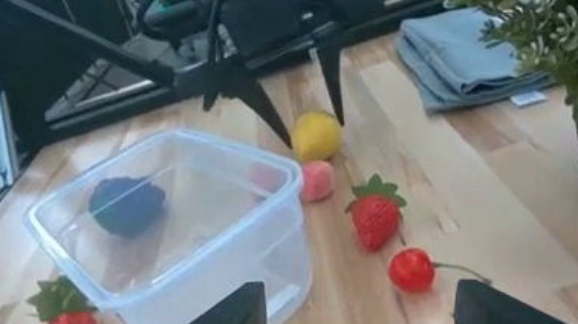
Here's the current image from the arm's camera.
the red cherry near x=413, y=271 left/right from fingers	right by 4.3 cm
forward gripper travel left to the red cherry near x=413, y=271	15.0 cm
